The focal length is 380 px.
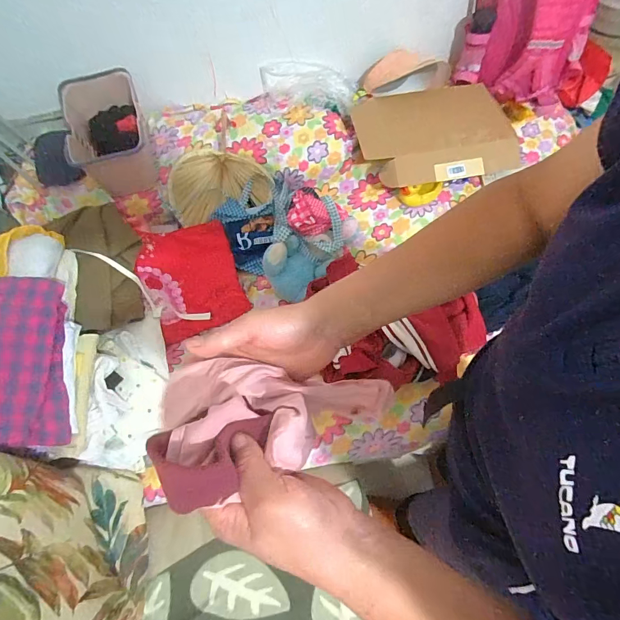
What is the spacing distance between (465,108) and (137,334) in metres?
1.152

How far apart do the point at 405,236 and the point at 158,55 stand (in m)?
0.899

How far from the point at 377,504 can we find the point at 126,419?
0.756 meters

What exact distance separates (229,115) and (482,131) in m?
0.742

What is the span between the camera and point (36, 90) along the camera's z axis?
3.657 ft

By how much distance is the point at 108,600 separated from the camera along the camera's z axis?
688 millimetres

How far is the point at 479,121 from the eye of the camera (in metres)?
1.136

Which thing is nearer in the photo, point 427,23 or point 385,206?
point 385,206

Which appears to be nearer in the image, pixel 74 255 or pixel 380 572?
pixel 380 572

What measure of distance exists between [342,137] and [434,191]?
1.056 ft

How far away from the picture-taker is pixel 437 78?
1212 mm

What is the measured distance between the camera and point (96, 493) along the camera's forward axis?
2.570 ft

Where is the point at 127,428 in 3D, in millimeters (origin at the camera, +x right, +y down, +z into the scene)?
(-403, 262, 844)

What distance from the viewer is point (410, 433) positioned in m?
0.879

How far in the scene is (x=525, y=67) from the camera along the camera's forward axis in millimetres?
1086

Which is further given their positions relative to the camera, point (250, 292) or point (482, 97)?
point (482, 97)

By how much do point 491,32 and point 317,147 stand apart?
595 mm

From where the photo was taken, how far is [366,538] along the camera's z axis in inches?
9.21

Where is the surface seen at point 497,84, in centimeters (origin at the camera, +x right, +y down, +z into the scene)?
(56.9, -68.3, 115.9)

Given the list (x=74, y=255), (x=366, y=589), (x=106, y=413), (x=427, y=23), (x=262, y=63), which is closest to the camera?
(x=366, y=589)

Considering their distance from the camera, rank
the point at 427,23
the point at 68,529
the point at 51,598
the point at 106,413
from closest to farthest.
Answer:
the point at 51,598 < the point at 68,529 < the point at 106,413 < the point at 427,23

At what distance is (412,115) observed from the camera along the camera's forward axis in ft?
3.743

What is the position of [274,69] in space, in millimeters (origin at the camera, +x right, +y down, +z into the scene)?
(-107, -718, 1144)
